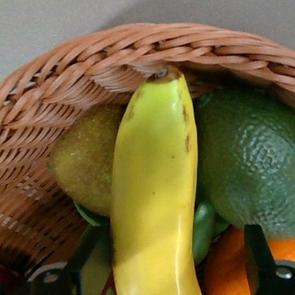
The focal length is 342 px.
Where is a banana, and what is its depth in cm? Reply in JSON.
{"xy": [153, 193], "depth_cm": 13.5}
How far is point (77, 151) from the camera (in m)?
0.166
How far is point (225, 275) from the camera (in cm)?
18.6
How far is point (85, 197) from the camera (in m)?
0.169
